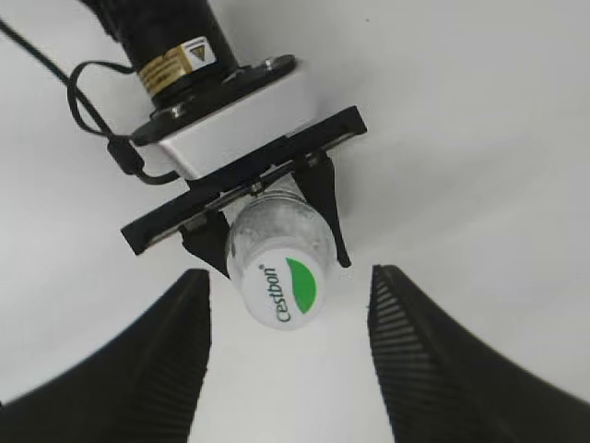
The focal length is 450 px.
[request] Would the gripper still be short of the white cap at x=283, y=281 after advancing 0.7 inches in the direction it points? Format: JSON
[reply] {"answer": true}
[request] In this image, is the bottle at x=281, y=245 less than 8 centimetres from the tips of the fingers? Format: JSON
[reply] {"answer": true}
